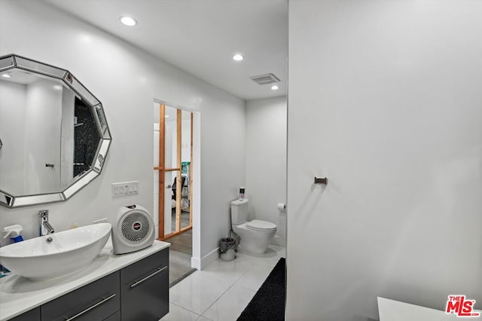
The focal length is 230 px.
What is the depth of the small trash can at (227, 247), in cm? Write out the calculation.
Opposite edges: (228, 236), (228, 261)
Real size ~ 35.2 cm
Apparent size = 261 - 236 = 25 px
Distance from the camera = focal length * real size / apparent size = 230 * 35.2 / 25 = 323.8 cm
